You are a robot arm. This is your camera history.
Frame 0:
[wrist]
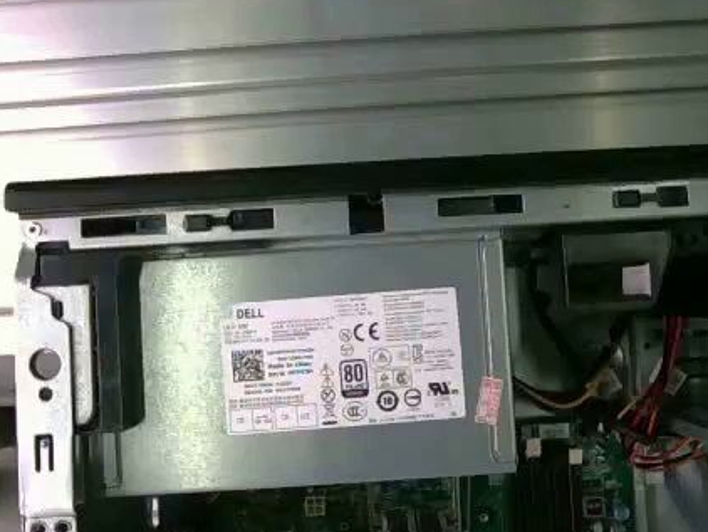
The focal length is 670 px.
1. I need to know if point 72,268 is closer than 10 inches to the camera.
Yes.
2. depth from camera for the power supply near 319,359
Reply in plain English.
The distance from the camera to the power supply near 319,359 is 8.4 inches.
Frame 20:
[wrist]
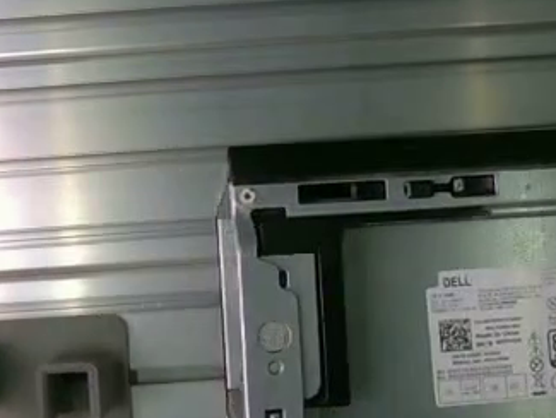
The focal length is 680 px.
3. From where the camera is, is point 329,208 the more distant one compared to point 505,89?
No.
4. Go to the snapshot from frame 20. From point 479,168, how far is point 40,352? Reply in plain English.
A straight line from point 479,168 to point 40,352 would be 9.8 inches long.
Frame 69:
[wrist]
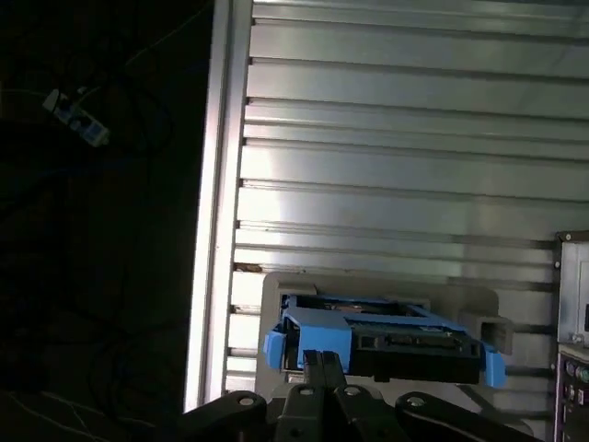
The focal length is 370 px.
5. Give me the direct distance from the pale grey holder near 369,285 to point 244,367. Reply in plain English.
The Euclidean distance from the pale grey holder near 369,285 to point 244,367 measures 5.4 inches.
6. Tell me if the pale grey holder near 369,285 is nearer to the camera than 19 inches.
Yes.
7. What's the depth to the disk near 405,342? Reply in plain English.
Looking through the camera, the disk near 405,342 is about 7.3 inches away.
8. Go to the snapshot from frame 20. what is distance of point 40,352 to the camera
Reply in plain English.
Point 40,352 is at a depth of 13.8 inches.
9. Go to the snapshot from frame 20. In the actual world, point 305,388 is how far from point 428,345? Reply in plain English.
The estimated distance from point 428,345 to point 305,388 is 1.7 inches.
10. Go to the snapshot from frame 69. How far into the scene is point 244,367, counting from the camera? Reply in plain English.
Relative to the camera, point 244,367 sits at a depth of 13.2 inches.
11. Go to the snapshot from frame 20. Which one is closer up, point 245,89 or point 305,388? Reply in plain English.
Comparing point 245,89 and point 305,388, the smaller distance from the camera belongs to point 305,388.
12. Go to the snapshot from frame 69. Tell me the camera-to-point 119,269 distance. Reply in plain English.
Seen from the camera, point 119,269 lies at a depth of 45.6 inches.
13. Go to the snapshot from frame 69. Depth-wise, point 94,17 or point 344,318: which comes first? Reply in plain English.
Between point 94,17 and point 344,318, the lens is nearest to point 344,318.
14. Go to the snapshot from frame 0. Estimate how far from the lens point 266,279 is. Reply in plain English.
Point 266,279 lies at roughly 8.5 inches from the camera.
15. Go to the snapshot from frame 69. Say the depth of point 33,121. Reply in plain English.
The distance from the camera to point 33,121 is 45.4 inches.
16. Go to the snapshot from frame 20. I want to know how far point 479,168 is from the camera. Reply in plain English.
Looking through the camera, point 479,168 is about 8.4 inches away.
